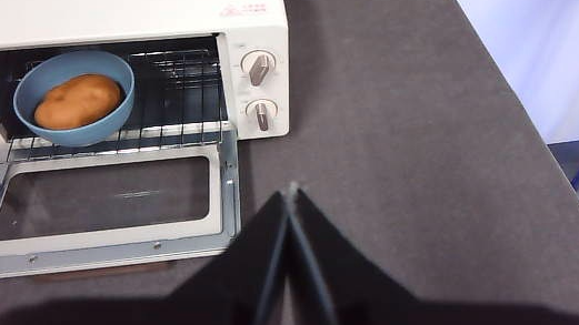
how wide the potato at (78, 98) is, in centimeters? Roughly 5.2 cm.
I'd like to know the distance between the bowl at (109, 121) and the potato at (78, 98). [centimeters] Roughly 3.9 cm.
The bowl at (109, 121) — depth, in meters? Roughly 0.514 m.
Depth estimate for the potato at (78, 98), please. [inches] Roughly 20.2 in.
